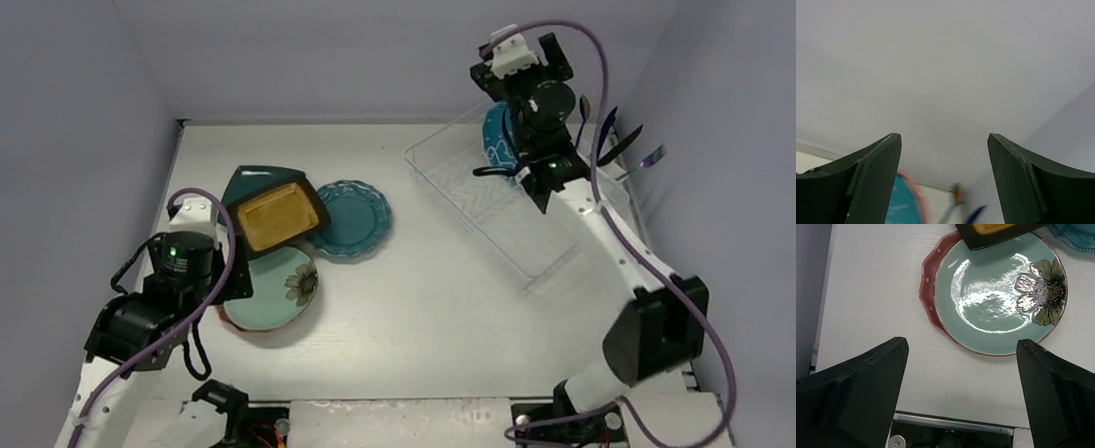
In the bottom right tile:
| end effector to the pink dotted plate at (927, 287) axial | 17.6 cm |
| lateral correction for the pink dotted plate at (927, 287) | left |
